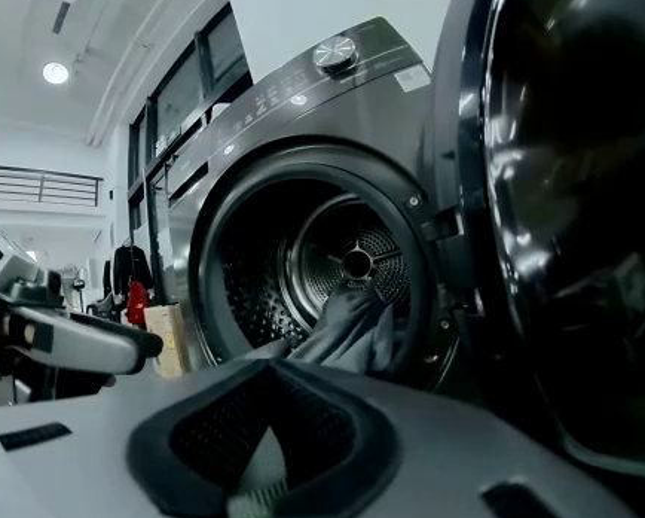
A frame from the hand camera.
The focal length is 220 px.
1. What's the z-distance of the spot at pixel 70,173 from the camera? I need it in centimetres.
278
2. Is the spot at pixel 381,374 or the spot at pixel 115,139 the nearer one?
spot at pixel 381,374
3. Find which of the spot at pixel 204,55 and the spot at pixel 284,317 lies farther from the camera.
spot at pixel 204,55
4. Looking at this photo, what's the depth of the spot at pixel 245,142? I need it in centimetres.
33
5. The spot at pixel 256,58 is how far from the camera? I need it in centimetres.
138
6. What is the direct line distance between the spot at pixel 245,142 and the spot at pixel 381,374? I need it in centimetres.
40
